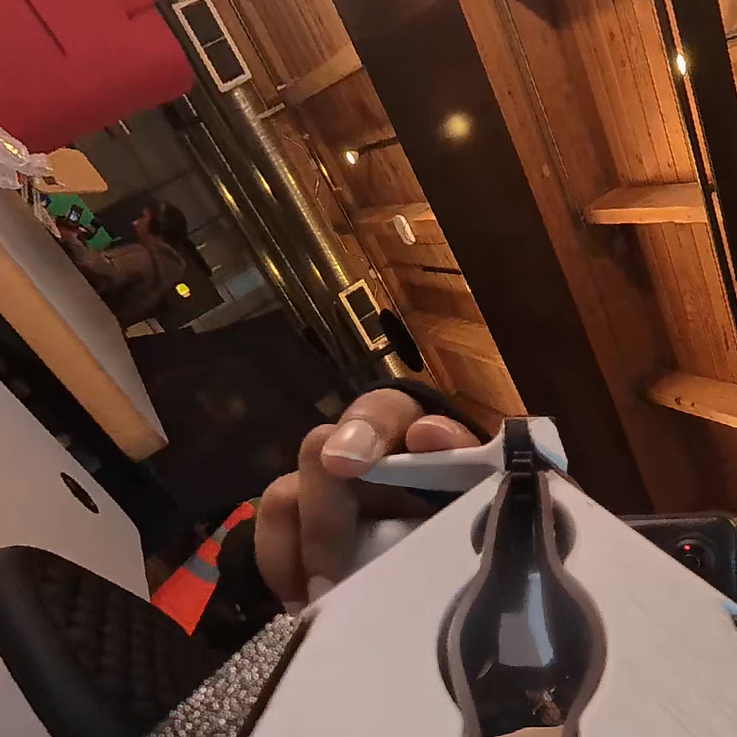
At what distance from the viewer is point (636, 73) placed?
3.872 meters

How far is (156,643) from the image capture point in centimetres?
36.1

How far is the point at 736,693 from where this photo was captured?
6.9 centimetres

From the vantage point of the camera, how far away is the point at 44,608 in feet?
0.948

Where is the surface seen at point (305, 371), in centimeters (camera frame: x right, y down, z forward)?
(-10.1, 2.3, 139.5)

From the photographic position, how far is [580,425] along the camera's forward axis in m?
4.700

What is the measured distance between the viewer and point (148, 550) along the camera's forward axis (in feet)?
3.317

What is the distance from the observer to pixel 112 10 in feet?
3.222

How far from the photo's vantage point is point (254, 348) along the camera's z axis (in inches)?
56.39

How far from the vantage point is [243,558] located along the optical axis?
0.983 feet
